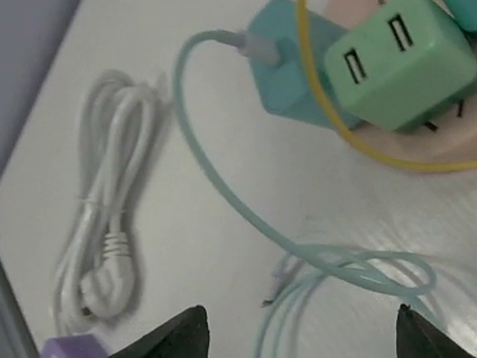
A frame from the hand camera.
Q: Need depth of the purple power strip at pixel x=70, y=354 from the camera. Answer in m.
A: 0.358 metres.
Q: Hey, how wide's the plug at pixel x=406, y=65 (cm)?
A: 4.5 centimetres.
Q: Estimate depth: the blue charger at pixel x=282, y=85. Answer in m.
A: 0.194 metres.
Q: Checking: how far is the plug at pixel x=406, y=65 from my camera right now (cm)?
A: 16.3 centimetres.
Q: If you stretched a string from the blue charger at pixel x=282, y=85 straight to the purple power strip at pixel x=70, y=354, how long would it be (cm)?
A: 26.3 centimetres.
